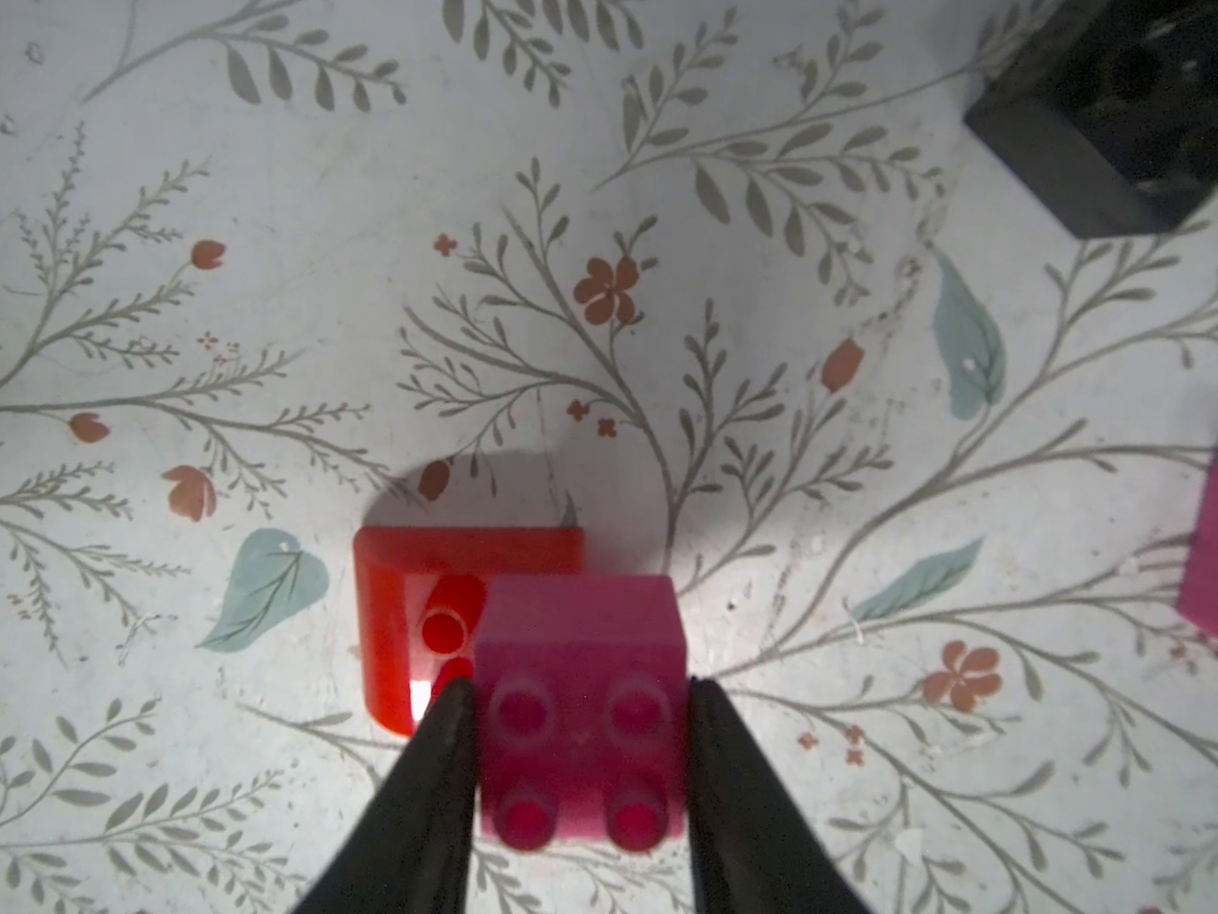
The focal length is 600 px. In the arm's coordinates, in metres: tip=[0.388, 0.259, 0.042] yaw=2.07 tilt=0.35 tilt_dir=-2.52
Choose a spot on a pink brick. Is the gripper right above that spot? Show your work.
Pink brick: pixel (581, 635)
Spot straight below the gripper: (593, 715)
Error right in the picture ≈ -0.002 m
Error up in the picture ≈ 0.016 m
Picture right, in the arm's axes = (cos(yaw), sin(yaw)) = (cos(2.07), sin(2.07)) = (-0.479, 0.878)
Picture up, in the arm's axes = (-sin(yaw), cos(yaw)) = (-0.878, -0.479)
Move = error right × picture right + error up × picture up = -0.002 × (-0.479, 0.878) + 0.016 × (-0.878, -0.479) = (-0.013, -0.009) m
Goal = tip + move = (0.388, 0.259) + (-0.013, -0.009) = (0.375, 0.250) m
Length of the move = √((-0.013)² + (-0.009)²) = 0.016 m
Lined up (within 0.02 m)? 0.016 < 0.02, so yes
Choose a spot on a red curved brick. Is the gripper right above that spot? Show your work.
Red curved brick: pixel (399, 617)
Spot straight below the gripper: (593, 715)
Error right in the picture ≈ -0.039 m
Error up in the picture ≈ 0.004 m
Picture right, in the arm's axes = (cos(yaw), sin(yaw)) = (cos(2.07), sin(2.07)) = (-0.479, 0.878)
Picture up, in the arm's axes = (-sin(yaw), cos(yaw)) = (-0.878, -0.479)
Move = error right × picture right + error up × picture up = -0.039 × (-0.479, 0.878) + 0.004 × (-0.878, -0.479) = (0.015, -0.036) m
Goal = tip + move = (0.388, 0.259) + (0.015, -0.036) = (0.403, 0.223) m
Length of the move = √(0.015² + (-0.036)²) = 0.039 m
Lined up (within 0.02 m)? 0.039 ≥ 0.02, so no
